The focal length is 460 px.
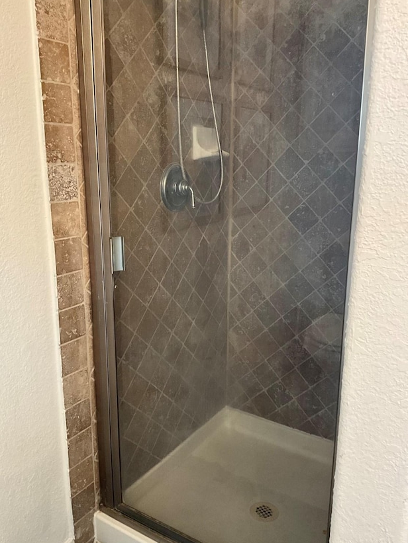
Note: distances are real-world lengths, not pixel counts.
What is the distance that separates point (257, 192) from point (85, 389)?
97 centimetres

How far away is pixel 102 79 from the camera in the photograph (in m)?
1.27

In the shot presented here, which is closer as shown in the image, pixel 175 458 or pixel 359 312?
pixel 359 312

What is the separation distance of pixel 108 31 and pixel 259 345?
1.28 metres

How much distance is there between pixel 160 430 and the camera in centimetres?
172

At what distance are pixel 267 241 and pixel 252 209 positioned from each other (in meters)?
0.14

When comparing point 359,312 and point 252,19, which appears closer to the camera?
point 359,312

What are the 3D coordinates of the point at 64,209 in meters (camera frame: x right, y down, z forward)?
(-0.39, -0.17, 1.27)

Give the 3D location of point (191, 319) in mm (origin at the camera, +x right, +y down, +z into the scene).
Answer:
(-50, 188, 1770)

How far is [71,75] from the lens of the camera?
1236 mm

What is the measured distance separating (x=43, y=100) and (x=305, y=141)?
3.03 ft

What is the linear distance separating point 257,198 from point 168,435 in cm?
99

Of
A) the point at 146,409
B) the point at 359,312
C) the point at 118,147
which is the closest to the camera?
the point at 359,312

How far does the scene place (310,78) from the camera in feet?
5.35

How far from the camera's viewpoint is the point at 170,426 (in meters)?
1.76

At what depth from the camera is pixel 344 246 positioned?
1.46 m

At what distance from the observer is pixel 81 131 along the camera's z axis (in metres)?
1.28

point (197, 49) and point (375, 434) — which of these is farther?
point (197, 49)

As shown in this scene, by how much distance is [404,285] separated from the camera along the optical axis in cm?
59

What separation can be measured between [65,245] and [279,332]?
96cm

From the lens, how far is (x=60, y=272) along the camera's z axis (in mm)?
1287

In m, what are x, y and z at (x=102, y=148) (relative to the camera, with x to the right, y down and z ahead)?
(-0.29, -0.35, 1.30)

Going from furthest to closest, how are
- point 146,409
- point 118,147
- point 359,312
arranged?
1. point 146,409
2. point 118,147
3. point 359,312
